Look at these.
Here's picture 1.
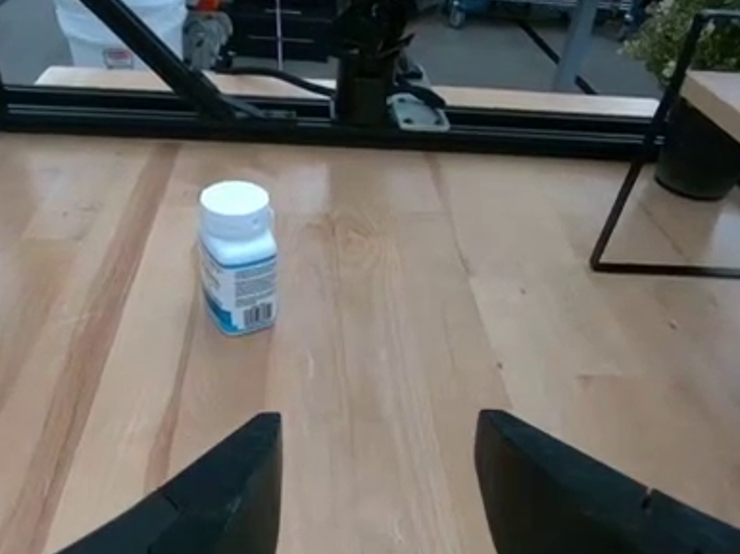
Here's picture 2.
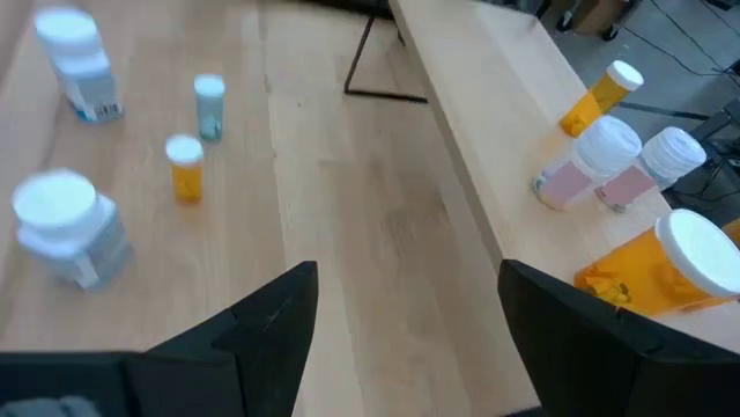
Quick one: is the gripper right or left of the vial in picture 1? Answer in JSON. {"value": "right"}
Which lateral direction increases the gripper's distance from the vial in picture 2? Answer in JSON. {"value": "left"}
